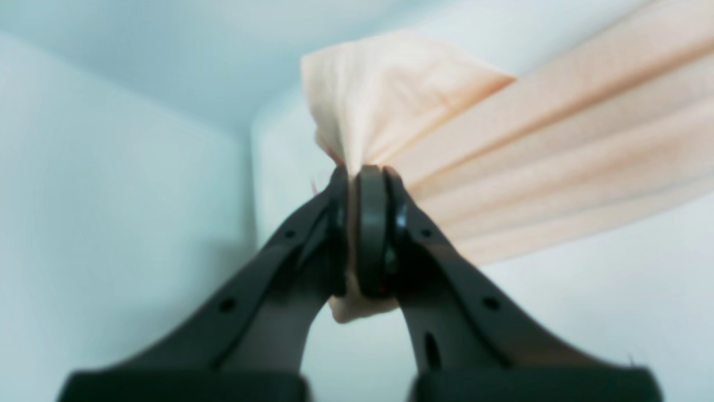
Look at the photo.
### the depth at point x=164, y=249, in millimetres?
514 millimetres.

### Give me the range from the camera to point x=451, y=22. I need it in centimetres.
45.1 centimetres.

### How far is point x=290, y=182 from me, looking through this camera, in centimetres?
60.1 centimetres.

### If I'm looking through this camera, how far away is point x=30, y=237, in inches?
15.7 inches.

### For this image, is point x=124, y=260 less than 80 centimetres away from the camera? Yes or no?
Yes.

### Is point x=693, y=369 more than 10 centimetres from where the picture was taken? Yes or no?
Yes.

